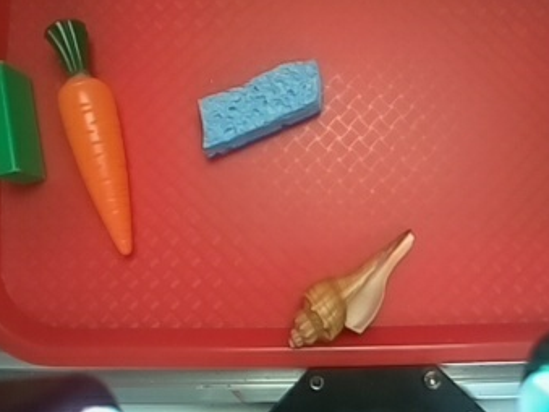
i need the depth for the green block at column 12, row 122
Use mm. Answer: ~293 mm
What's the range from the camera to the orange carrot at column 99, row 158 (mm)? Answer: ~287 mm
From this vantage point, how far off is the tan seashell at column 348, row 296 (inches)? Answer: ~10.6 in
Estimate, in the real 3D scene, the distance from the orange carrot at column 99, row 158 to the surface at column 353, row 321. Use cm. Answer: ~15.6 cm
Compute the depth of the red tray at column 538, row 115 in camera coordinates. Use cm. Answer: ~28.9 cm
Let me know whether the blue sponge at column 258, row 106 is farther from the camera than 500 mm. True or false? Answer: false
